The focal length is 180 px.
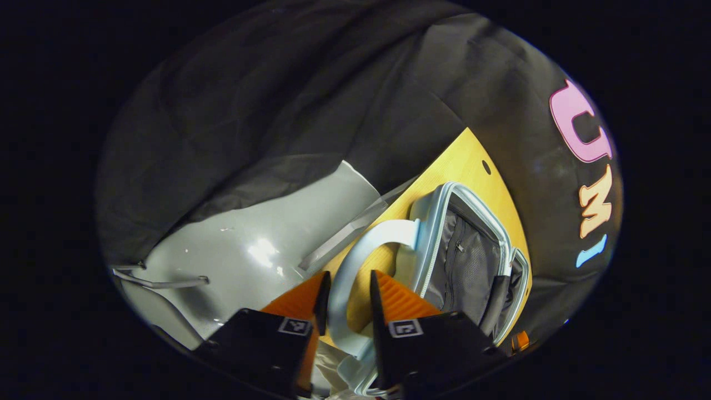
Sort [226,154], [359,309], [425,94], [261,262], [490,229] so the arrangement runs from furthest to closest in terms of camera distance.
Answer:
[261,262] → [425,94] → [226,154] → [490,229] → [359,309]

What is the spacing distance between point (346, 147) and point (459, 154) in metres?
0.586

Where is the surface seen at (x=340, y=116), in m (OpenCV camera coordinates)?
(-0.059, -0.381, 0.620)

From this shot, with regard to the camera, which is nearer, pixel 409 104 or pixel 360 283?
pixel 360 283

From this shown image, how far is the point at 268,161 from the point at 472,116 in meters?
0.807

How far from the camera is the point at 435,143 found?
673mm

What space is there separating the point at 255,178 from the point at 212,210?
289mm

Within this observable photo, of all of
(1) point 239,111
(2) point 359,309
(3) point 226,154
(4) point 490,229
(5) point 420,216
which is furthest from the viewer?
(3) point 226,154

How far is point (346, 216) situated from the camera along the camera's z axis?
96.7cm

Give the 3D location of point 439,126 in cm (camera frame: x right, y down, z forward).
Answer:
(34.2, -35.1, 60.2)

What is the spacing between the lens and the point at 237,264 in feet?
2.096

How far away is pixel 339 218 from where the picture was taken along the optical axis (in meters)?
0.943

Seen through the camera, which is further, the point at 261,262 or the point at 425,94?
the point at 261,262

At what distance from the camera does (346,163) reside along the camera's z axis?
42.51 inches

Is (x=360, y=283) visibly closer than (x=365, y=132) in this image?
Yes

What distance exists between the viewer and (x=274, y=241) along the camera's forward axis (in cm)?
75.6

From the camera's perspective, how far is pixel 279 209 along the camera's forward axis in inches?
32.01

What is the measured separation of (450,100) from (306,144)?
0.598m

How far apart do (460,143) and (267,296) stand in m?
0.998

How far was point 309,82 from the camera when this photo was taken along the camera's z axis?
36.5cm

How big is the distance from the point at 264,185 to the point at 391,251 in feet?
2.334

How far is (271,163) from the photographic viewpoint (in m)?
0.638

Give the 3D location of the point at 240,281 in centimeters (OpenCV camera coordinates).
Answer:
(-52.6, 41.1, 61.3)
